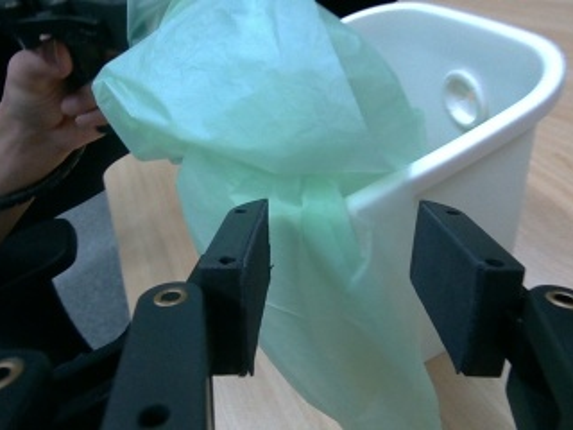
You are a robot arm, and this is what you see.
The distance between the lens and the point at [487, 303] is 7.0 cm.
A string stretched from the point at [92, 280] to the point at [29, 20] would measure 137.8 cm.
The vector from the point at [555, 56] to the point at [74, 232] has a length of 48.2 cm.
